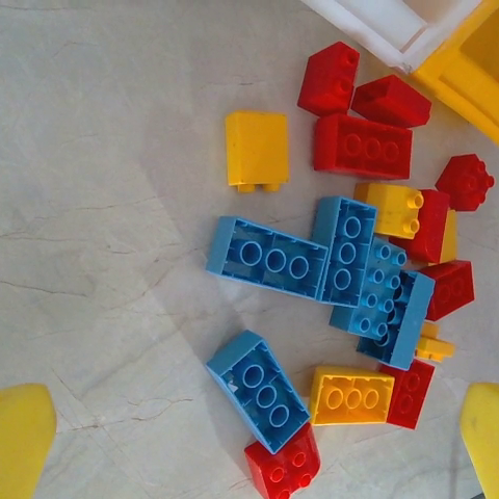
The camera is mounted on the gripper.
Printing this photo line by line beginning at the top, would the red lego @ column 327, row 85 start printing later than the bigger blue lego @ column 244, row 368? Answer: No.
Which sideways nudge to the bigger blue lego @ column 244, row 368 is the risky one with the small blue lego @ column 344, row 226 nearby, left or right from the camera's view? Answer: Right.
Counting objects from the left edge of the photo, would the bigger blue lego @ column 244, row 368 be counted before the red lego @ column 327, row 85? Answer: Yes.
Zoomed in at the bottom of this image and scrolling up, which of the bigger blue lego @ column 244, row 368 or the red lego @ column 327, row 85 comes into view first? Answer: The bigger blue lego.
